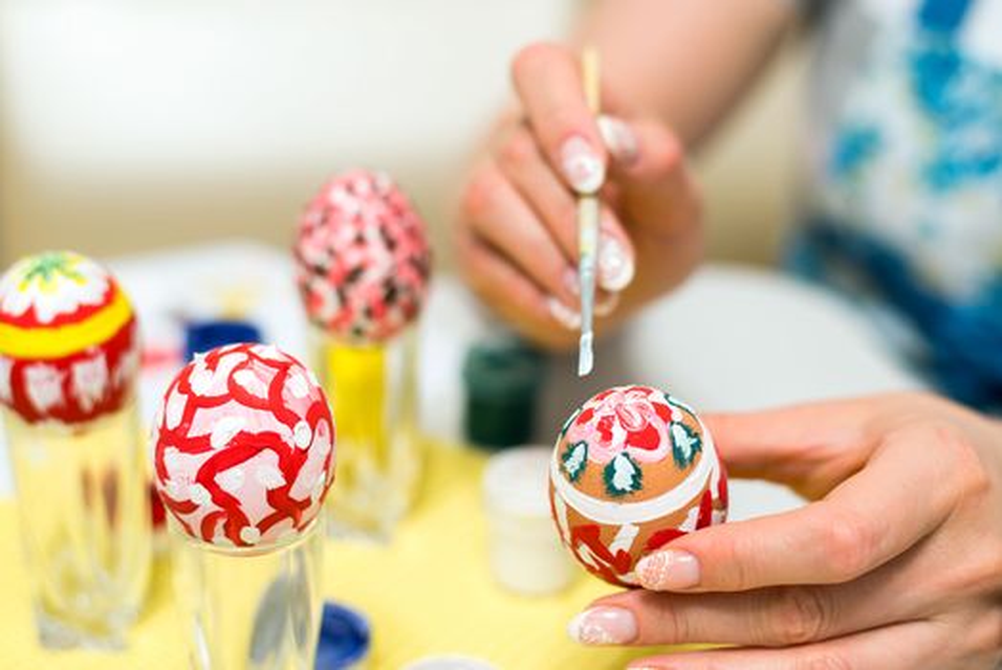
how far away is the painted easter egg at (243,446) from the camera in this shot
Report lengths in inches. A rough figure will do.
17 in
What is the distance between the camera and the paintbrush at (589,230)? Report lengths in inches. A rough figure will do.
20 in
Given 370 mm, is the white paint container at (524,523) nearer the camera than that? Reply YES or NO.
NO
